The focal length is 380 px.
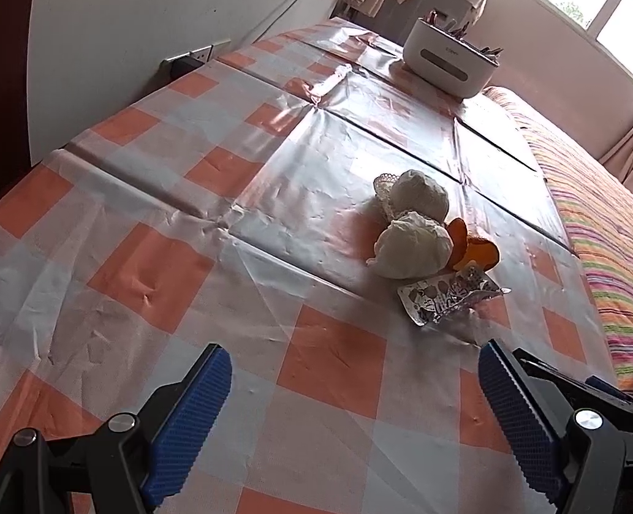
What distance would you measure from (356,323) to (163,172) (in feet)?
0.553

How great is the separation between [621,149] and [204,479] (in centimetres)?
316.6

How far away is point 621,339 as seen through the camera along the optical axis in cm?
37.2

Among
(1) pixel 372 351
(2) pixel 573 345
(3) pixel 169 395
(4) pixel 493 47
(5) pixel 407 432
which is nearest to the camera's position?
(3) pixel 169 395

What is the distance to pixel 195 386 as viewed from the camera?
0.094 m

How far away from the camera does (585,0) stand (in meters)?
1.674

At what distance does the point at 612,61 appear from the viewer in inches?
71.97

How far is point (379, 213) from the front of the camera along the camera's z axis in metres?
0.317

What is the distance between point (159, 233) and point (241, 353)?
0.293ft

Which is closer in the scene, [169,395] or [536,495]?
[169,395]

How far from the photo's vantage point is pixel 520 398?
0.084m

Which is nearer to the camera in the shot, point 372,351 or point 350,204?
point 372,351

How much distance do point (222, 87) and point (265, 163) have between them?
13.4 centimetres

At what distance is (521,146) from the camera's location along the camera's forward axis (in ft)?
2.311

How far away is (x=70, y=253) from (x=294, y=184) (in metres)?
0.179

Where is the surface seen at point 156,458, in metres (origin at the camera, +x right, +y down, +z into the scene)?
(-0.037, 0.045, 0.070)

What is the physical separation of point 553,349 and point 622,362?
7.45 inches

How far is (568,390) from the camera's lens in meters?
0.172

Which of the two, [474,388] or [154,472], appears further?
[474,388]

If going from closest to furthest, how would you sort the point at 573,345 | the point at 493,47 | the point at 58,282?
1. the point at 58,282
2. the point at 573,345
3. the point at 493,47

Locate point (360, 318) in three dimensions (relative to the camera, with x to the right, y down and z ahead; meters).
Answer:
(0.027, 0.039, 0.231)

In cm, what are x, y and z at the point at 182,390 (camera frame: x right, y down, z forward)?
(-3.6, 3.5, 9.1)

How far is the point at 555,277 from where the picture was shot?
14.85 inches
